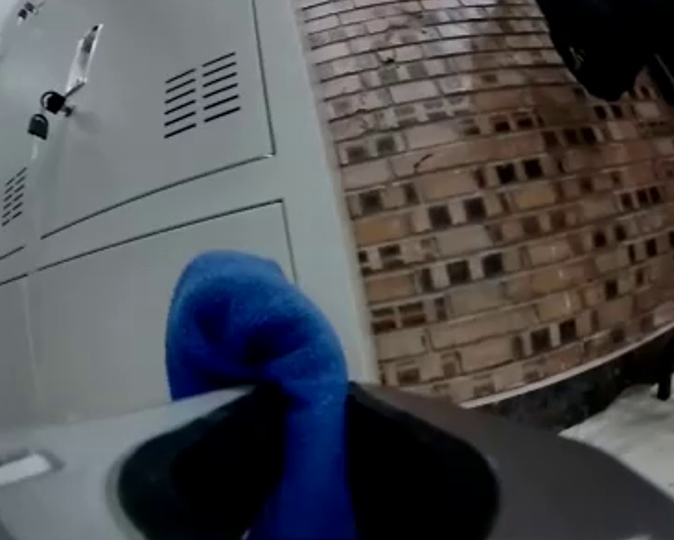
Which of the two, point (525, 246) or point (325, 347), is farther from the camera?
point (525, 246)

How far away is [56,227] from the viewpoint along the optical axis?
18.6cm

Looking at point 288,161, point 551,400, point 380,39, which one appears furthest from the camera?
point 380,39

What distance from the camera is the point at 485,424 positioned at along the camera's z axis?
6.4 centimetres

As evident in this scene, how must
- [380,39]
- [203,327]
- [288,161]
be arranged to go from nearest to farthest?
[203,327], [288,161], [380,39]

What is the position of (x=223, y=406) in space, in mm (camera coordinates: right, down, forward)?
(-33, 41, 75)

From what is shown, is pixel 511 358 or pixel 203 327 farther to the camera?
pixel 511 358

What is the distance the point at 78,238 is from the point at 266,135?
189mm

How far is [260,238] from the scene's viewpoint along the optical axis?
6.36 inches

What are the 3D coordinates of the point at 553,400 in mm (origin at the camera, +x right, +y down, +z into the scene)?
(480, 295, 515)

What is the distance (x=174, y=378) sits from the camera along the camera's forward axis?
0.310 ft

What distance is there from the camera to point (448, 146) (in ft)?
1.888

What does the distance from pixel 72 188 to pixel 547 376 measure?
2.784 feet

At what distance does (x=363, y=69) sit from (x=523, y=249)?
577mm

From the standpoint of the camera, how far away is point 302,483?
8.8 centimetres

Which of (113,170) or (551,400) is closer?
(113,170)

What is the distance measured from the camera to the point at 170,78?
17.7cm

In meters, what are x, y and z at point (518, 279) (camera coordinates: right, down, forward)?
(0.389, 0.025, 0.549)

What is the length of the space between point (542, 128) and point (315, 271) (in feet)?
2.397

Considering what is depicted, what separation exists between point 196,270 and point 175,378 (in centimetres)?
4.3

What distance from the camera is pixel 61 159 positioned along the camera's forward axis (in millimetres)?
190

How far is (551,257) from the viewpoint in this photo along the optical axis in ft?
1.775

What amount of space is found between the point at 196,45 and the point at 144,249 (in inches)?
7.07
